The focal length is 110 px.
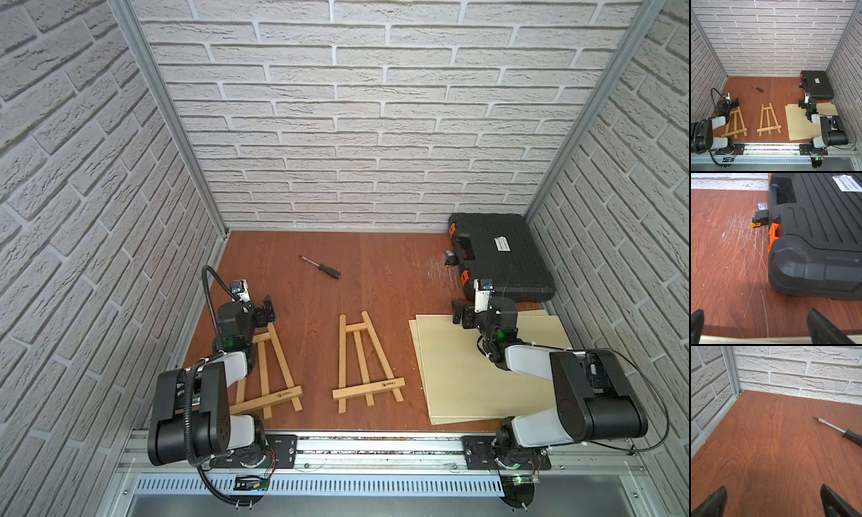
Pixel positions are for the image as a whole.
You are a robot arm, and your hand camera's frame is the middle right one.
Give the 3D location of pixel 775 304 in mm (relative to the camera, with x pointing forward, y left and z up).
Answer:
(163, 3, -64)

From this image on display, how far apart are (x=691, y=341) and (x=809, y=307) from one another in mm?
148

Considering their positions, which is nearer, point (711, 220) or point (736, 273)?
point (736, 273)

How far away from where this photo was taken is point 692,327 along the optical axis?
7.0 centimetres

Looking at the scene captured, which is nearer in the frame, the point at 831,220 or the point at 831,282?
the point at 831,282

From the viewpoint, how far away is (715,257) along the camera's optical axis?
7.41 inches

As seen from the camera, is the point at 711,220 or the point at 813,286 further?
the point at 711,220

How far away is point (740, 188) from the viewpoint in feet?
1.16

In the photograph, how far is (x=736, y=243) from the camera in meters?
0.21

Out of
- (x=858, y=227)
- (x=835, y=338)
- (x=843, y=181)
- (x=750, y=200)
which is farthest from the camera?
(x=750, y=200)

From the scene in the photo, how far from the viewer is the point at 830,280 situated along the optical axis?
0.386 ft

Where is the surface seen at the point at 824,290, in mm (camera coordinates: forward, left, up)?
(131, -51, -32)

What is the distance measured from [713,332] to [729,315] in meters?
0.03

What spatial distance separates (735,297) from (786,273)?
9.6cm

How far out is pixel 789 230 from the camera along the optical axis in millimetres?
141

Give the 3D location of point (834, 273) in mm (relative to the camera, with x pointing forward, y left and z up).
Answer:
(119, -56, -14)

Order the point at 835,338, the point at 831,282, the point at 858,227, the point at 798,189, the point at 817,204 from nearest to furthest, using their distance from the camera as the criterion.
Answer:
1. the point at 835,338
2. the point at 831,282
3. the point at 858,227
4. the point at 817,204
5. the point at 798,189

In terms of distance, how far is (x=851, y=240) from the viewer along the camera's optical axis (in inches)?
5.72

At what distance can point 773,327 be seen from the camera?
14.8 centimetres

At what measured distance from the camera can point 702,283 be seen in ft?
0.53

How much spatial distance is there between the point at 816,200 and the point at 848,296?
0.453 feet

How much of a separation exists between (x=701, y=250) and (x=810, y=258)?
0.651 ft

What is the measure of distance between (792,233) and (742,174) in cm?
32.6
